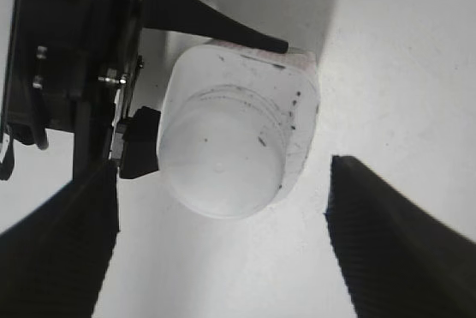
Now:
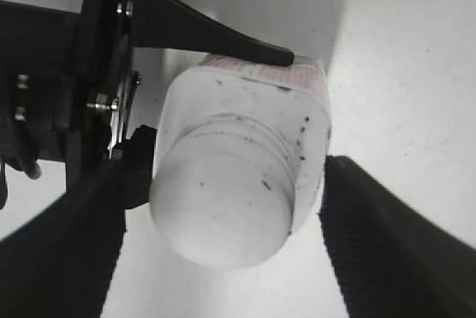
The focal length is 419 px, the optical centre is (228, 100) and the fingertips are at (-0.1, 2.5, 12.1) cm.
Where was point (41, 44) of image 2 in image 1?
[58, 20]
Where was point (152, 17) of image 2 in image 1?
[161, 1]
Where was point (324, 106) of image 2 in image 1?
[314, 84]
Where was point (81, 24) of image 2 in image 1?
[95, 4]
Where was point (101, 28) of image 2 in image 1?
[113, 9]
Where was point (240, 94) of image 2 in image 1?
[240, 69]
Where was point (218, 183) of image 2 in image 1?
[220, 139]
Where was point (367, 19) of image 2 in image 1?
[356, 16]
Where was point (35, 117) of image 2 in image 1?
[51, 86]
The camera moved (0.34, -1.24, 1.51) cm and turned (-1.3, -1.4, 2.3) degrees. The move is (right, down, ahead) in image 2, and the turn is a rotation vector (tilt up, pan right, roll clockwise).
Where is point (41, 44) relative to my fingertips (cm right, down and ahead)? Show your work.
Match in image 1: (58, 20)
Lens distortion: small
Without the rotation = (58, 20) rotated by (1.3, 1.4, -2.3) degrees = (66, 18)
Parallax in y = 18 - 44 = -26 px
Pixels from centre = 18 - 100 = -82 px
Depth = (focal length * move down - pixels from centre * move ahead) / parallax = (419 * (-1.24) - (-82) * 1.51) / (-26) = (-519.56 - (-123.82)) / (-26) = -395.74 / (-26) = 15.2 cm
Right of the camera = (x - centre x) * depth / focal length = (41 - 228) * 15.2 / 419 = -6.8 cm
Down from the camera = (y - centre y) * depth / focal length = (44 - 100) * 15.2 / 419 = -2.0 cm
Offset = (right, down, depth) - fingertips = (-6.8, -2.0, 15.2) - (-0.1, 2.5, 12.1) = (-6.7, -4.5, 3.1) cm
If I closed now, would that point be between the fingertips? no
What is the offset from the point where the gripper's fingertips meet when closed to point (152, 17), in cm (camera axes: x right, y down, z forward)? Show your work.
Match in image 1: (161, 1)
Lens distortion: small
Without the rotation = (161, 1) rotated by (1.3, 1.4, -2.3) degrees = (167, -6)
Parallax in y = -6 - 17 = -23 px
Pixels from centre = -6 - 100 = -106 px
Depth = (focal length * move down - pixels from centre * move ahead) / parallax = (419 * (-1.24) - (-106) * 1.51) / (-23) = (-519.56 - (-160.06)) / (-23) = -359.5 / (-23) = 15.6 cm
Right of the camera = (x - centre x) * depth / focal length = (152 - 228) * 15.6 / 419 = -2.8 cm
Down from the camera = (y - centre y) * depth / focal length = (17 - 100) * 15.6 / 419 = -3.1 cm
Offset = (right, down, depth) - fingertips = (-2.8, -3.1, 15.6) - (-0.1, 2.5, 12.1) = (-2.7, -5.6, 3.5) cm
If I closed now, would that point be between the fingertips? no
